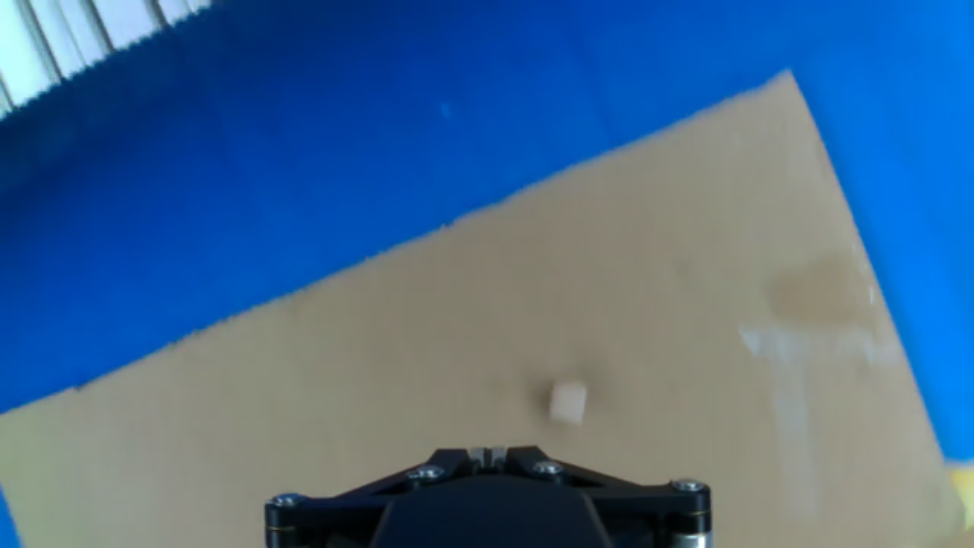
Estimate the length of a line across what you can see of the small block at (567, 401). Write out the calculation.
Real size ~ 2.5 cm
Endpoints: (565, 422), (570, 383)
Size in pixels = sqrt((570 - 565)**2 + (422 - 383)**2) = 39 px
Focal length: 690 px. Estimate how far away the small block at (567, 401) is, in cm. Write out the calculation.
Depth = focal length * real size / size in pixels = 690 * 2.5 / 39 = 44.2 cm
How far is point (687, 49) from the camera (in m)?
0.44
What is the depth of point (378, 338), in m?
0.44
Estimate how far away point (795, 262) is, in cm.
42.8
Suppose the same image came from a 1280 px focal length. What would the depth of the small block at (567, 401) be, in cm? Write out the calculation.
Depth = focal length * real size / size in pixels = 1280 * 2.5 / 39 = 82.1 cm
